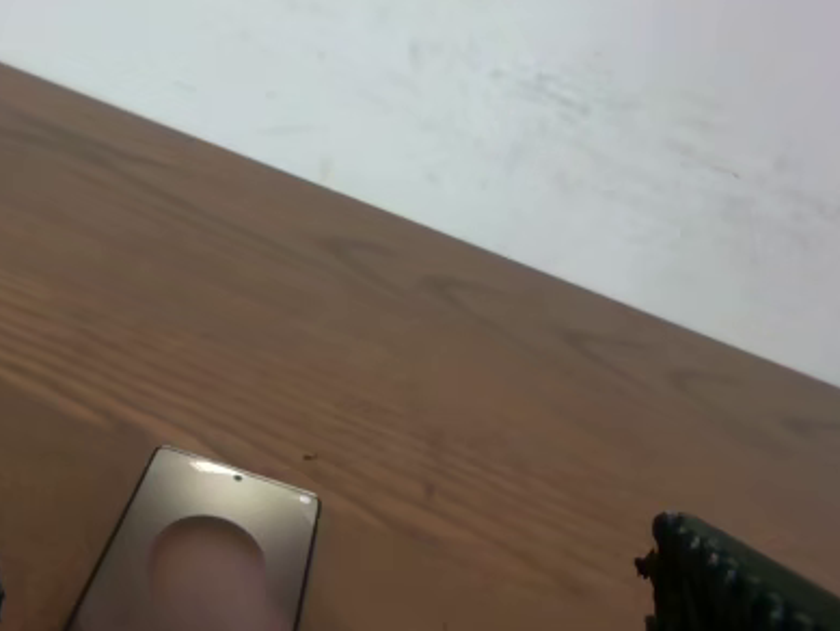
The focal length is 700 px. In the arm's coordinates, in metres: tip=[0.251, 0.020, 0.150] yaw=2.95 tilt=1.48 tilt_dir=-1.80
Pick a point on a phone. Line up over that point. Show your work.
Phone: pixel (188, 608)
Spot straight below the gripper: below the image
Error right in the image ≈ 0.000 m
Error up in the image ≈ 0.097 m
Image right, in the arm's axes = (cos(yaw), sin(yaw)) = (cos(2.95), sin(2.95)) = (-0.982, 0.190)
Image up, in the arm's axes = (-sin(yaw), cos(yaw)) = (-0.190, -0.982)
Move = error right × image right + error up × image up = 0.000 × (-0.982, 0.190) + 0.097 × (-0.190, -0.982) = (-0.018, -0.095) m
Target = tip + move = (0.251, 0.020) + (-0.018, -0.095) = (0.233, -0.075) m
Distance to move = √((-0.018)² + (-0.095)²) = 0.097 m
Lined up already (within 0.02 m)? 0.097 ≥ 0.02, so no
